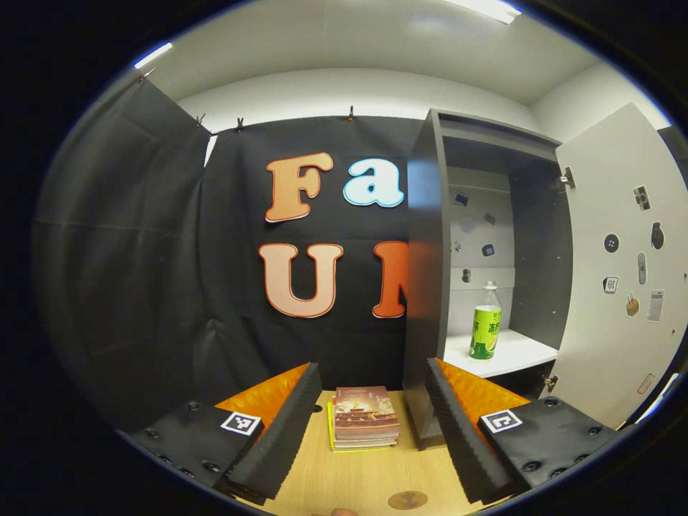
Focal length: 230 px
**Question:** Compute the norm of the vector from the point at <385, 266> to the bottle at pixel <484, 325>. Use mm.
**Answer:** 420 mm

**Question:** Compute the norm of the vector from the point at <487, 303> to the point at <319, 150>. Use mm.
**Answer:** 887 mm

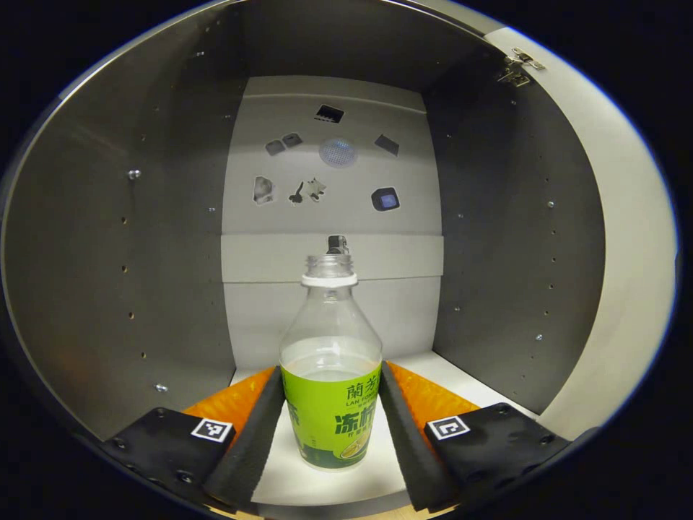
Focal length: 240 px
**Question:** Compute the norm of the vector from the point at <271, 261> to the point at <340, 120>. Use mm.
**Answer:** 292 mm

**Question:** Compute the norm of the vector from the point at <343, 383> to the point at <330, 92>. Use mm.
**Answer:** 484 mm

